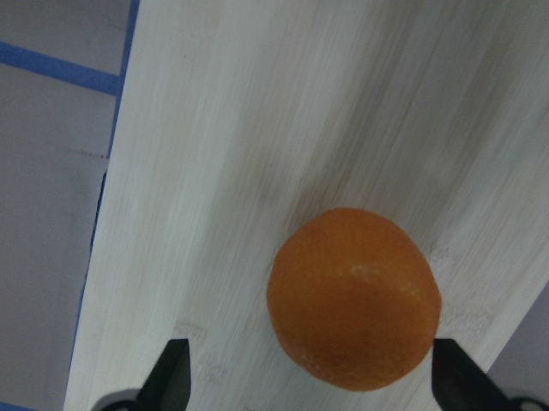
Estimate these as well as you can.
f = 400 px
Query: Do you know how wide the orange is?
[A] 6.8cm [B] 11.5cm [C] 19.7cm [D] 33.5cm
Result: [A] 6.8cm
